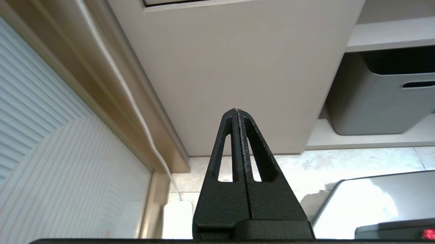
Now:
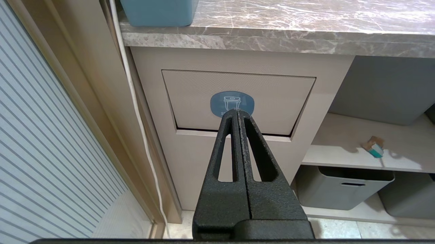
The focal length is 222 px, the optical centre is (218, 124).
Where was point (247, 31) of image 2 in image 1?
out of view
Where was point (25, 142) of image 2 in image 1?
out of view
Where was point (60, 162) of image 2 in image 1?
out of view
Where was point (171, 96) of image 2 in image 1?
out of view
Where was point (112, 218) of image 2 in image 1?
[68, 151]
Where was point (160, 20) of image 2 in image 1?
out of view
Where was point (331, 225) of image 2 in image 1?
[379, 155]
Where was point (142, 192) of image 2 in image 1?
[122, 125]
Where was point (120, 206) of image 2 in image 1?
[82, 138]
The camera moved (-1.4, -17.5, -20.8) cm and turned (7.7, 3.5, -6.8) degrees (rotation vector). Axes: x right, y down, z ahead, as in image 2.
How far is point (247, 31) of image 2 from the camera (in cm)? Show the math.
Match in image 1: out of view, so can't triangulate
Estimated depth ~ 32.4 cm
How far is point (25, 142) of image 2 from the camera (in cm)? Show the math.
Match in image 1: out of view, so can't triangulate
Estimated depth ~ 30.9 cm
